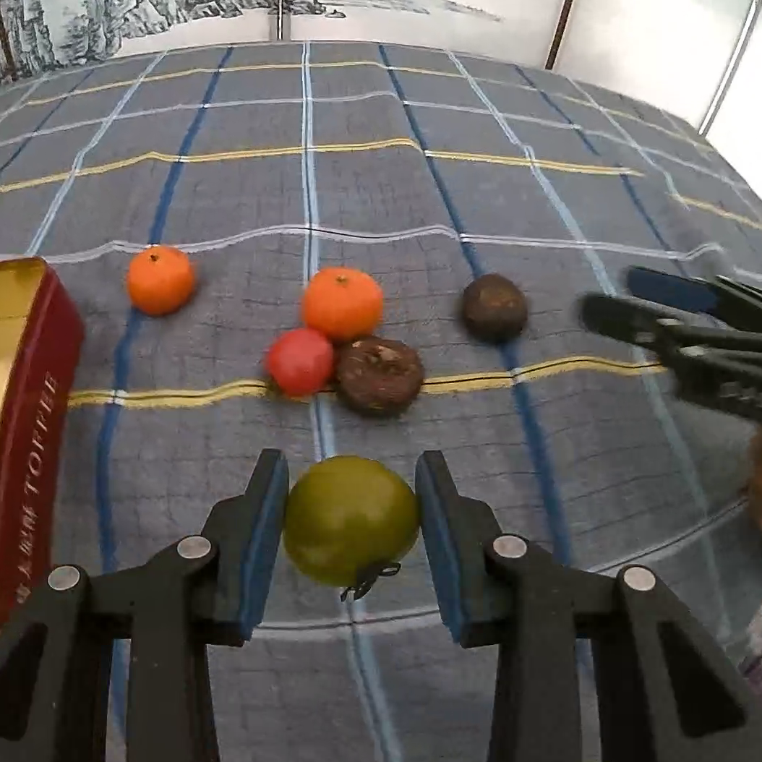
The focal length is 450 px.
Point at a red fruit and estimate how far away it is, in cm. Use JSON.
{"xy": [301, 358], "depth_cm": 19.2}
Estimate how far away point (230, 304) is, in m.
0.234
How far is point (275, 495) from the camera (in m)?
0.095
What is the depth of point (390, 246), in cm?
27.2
